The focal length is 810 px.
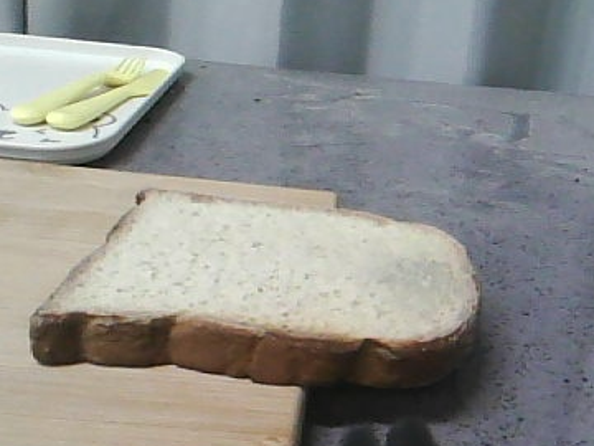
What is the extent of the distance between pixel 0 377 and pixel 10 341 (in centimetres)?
2.1

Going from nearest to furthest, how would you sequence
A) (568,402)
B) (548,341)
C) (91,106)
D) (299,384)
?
(299,384), (568,402), (548,341), (91,106)

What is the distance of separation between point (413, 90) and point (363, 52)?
0.242 ft

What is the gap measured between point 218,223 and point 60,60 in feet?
1.328

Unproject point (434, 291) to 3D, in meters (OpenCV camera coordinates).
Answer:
(0.048, 0.024, 0.282)

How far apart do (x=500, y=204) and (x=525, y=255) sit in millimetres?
69

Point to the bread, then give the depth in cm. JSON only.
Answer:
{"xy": [268, 286], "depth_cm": 27.8}

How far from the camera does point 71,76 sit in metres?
0.630

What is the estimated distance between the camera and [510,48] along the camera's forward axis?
0.729 m

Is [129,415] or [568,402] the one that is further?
[568,402]

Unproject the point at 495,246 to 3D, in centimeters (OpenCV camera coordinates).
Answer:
(9.9, 1.2, 39.6)

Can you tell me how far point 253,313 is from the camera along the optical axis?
261 mm

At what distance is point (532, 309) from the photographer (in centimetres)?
33.8

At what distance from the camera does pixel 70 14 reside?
752mm

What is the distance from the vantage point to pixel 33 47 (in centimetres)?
69.0

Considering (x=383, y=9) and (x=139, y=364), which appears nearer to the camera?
(x=139, y=364)

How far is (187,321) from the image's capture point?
25.5 centimetres

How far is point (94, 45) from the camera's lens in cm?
68.7
